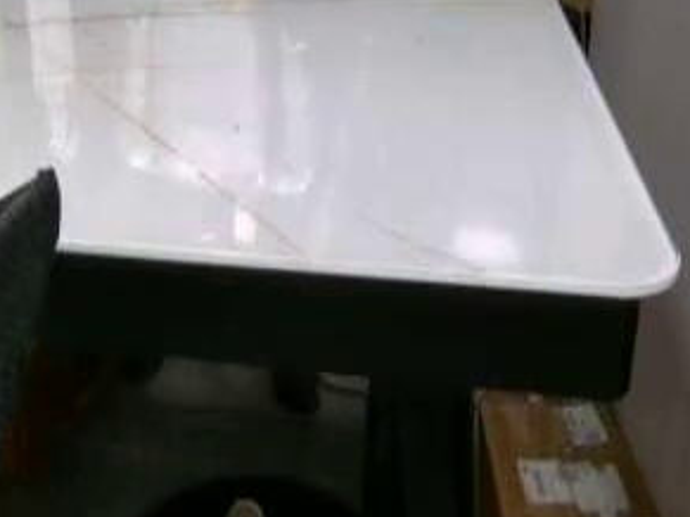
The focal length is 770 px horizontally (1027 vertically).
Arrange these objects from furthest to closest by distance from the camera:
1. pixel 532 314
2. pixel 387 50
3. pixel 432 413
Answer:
pixel 387 50
pixel 432 413
pixel 532 314

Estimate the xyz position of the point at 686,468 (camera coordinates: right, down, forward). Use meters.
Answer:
(0.413, 0.189, 0.965)

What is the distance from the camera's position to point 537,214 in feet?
1.070

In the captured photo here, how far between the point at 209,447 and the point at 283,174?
1.017 m

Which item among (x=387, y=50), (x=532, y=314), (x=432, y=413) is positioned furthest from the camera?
(x=387, y=50)

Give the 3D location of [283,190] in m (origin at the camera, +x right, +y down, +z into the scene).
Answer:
(-0.028, -0.023, 0.341)

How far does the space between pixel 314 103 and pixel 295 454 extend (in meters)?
0.936

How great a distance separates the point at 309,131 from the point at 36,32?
268 millimetres

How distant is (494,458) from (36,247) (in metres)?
1.092

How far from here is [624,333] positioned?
0.967 feet

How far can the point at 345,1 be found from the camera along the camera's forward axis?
24.15 inches

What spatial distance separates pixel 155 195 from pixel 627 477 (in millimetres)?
949

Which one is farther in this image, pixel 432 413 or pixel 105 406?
pixel 105 406

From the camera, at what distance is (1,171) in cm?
35.6

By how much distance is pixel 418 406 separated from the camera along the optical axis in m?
0.389

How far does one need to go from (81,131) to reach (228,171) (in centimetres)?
9.5

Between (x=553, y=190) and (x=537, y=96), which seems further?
(x=537, y=96)

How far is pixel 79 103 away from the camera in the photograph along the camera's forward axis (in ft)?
1.400

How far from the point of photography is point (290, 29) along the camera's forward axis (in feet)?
1.791

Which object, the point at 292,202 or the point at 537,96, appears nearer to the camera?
the point at 292,202

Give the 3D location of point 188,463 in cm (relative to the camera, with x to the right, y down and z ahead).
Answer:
(-26.3, 25.4, 128.6)

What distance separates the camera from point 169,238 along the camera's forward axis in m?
0.309

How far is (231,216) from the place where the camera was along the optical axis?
321mm
